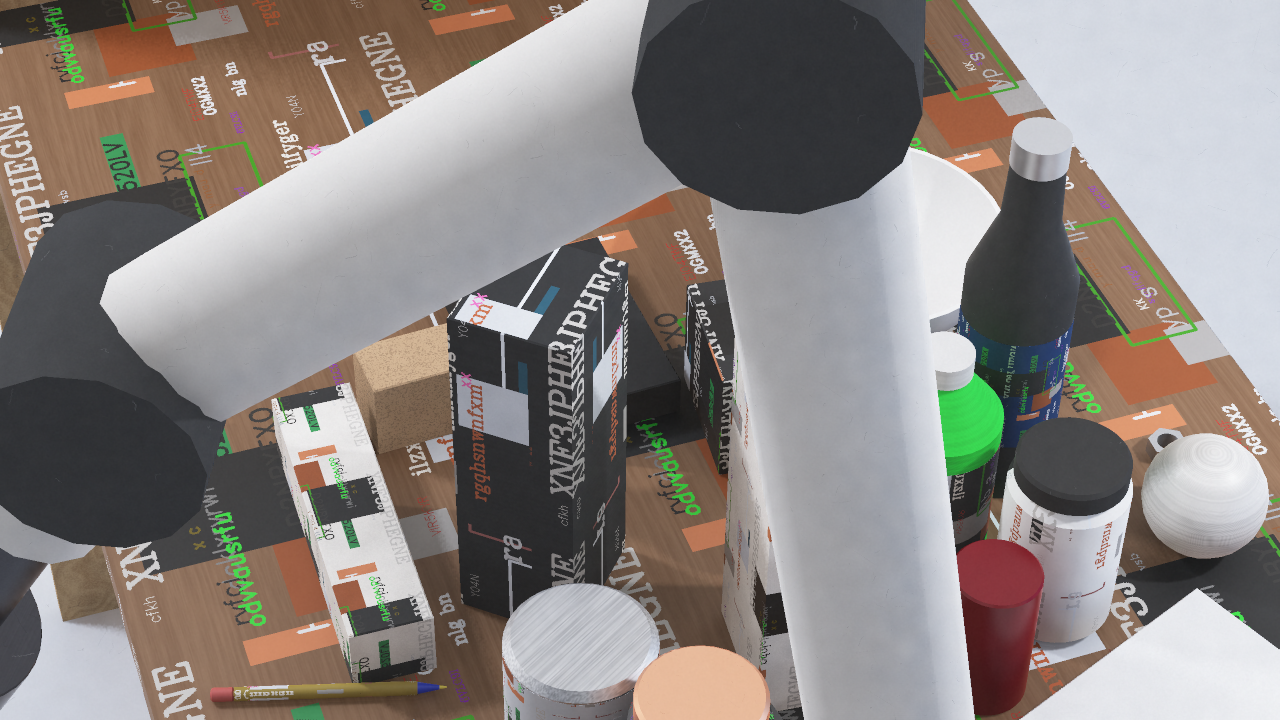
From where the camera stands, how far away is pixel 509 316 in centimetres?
128.2

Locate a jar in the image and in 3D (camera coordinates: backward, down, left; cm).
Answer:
(1070, 519), at (-134.1, 7.9, -21.4)

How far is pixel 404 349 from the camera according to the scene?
149.2 centimetres

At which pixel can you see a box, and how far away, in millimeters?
[405, 388], 1475 millimeters

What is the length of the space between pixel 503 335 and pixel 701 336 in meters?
0.230

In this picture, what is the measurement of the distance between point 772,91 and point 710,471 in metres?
0.778

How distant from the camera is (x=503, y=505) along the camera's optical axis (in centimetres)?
135.6

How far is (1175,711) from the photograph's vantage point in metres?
1.336

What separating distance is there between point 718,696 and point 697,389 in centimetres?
33.0

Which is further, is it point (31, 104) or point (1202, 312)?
point (1202, 312)

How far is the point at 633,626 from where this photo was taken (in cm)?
126.9

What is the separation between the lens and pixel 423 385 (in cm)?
147.9

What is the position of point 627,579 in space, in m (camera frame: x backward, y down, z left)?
(-1.437, 0.117, 0.007)

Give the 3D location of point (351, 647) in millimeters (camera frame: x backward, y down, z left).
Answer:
(-1359, 145, 145)

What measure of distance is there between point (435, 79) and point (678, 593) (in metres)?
0.466

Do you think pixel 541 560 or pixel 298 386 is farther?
pixel 298 386

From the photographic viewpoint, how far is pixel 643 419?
1522mm

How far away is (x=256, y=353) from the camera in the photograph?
33.07 inches

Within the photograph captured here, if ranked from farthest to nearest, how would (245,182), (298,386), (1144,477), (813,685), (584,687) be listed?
(245,182) > (298,386) > (1144,477) > (584,687) > (813,685)
